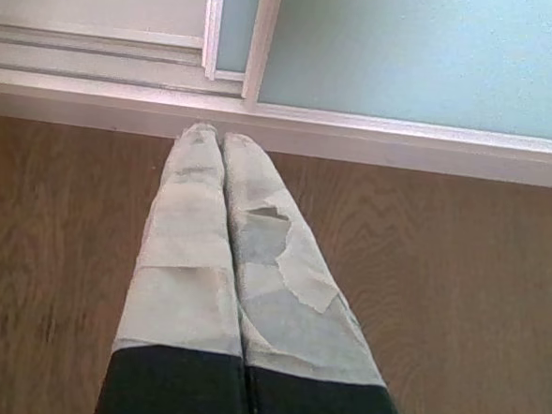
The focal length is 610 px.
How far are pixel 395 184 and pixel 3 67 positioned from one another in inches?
22.04

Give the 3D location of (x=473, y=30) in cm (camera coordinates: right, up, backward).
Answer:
(19.1, 17.6, -63.3)

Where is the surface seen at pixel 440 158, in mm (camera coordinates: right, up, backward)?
(213, 66, -860)

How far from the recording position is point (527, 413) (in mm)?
782

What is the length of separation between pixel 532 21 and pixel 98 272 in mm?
543

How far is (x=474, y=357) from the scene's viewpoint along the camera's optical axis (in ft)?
2.625

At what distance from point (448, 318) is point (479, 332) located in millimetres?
39

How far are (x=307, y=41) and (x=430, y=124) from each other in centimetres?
22.5

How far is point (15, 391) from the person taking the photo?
0.658 metres

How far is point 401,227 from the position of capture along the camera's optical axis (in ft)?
2.803

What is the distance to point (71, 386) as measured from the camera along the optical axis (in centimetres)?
67.4

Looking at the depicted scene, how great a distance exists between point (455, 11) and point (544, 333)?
440 millimetres

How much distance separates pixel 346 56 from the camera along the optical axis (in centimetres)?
67.4

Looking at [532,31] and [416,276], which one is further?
[416,276]

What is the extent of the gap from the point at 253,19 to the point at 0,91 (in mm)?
364

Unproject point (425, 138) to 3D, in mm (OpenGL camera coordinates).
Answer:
(185, 89, -810)

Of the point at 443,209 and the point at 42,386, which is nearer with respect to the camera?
the point at 42,386

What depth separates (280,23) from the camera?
0.628 meters

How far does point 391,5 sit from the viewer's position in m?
0.600

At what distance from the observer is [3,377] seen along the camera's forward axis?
659 mm

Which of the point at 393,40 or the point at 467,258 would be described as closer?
the point at 393,40
